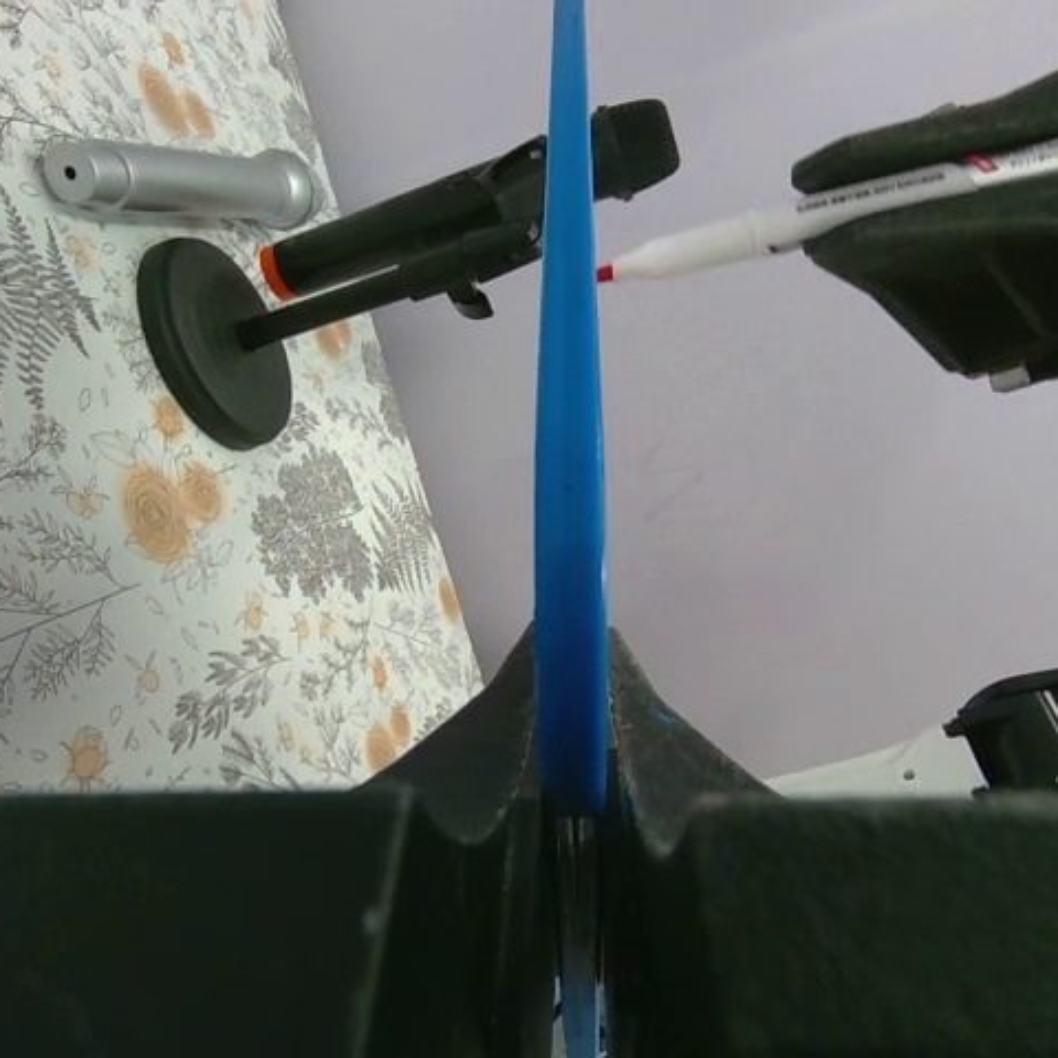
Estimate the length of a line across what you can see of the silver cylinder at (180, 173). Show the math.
Actual span ≈ 3.2 cm
Edges: (179, 212), (182, 150)
Span in pixels = √((182 − 179)² + (212 − 150)²) = 62 px
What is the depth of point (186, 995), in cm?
2.9
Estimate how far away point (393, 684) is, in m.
0.585
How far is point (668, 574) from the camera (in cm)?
79.0
